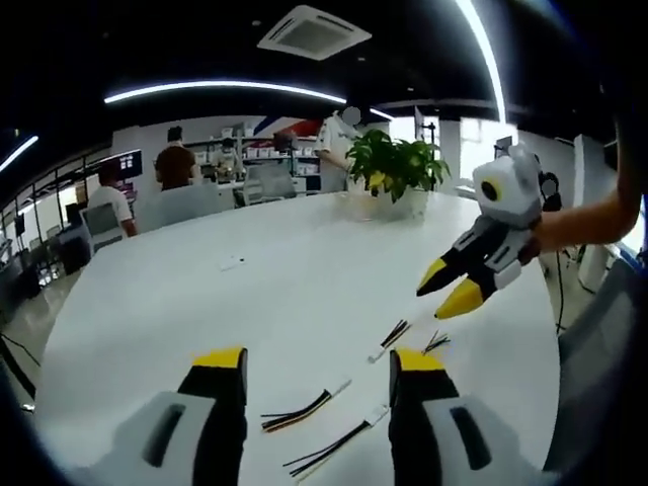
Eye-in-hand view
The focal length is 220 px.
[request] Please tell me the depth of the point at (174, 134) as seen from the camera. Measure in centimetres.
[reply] 169.0 cm
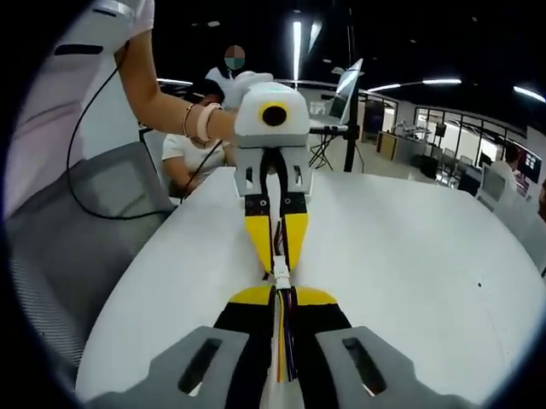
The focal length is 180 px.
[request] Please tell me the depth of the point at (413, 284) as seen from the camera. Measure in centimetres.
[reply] 18.2 cm
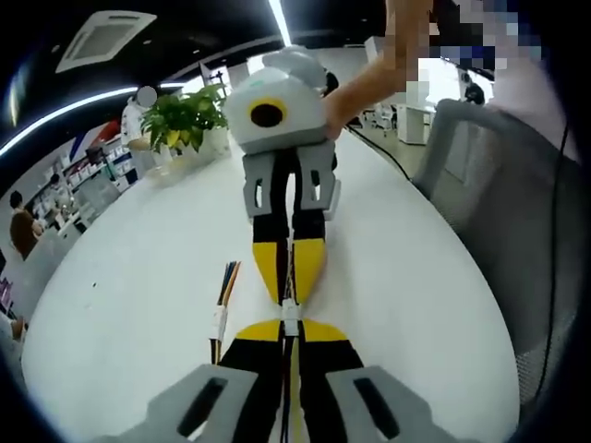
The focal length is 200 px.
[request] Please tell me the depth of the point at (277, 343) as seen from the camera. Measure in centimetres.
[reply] 7.7 cm
